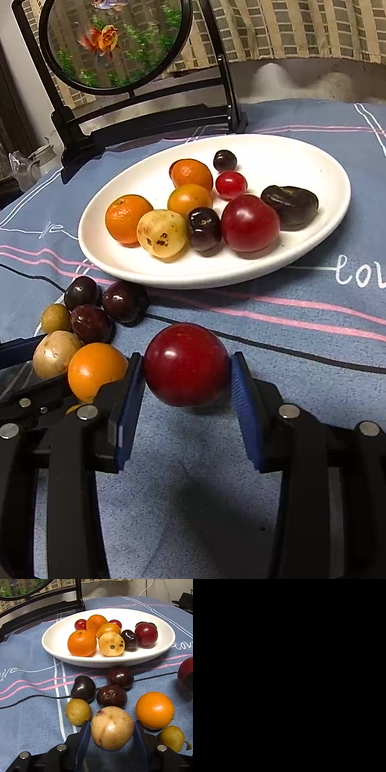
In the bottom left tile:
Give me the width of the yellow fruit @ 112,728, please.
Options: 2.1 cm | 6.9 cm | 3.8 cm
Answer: 3.8 cm
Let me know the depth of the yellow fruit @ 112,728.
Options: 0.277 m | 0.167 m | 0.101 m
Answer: 0.101 m
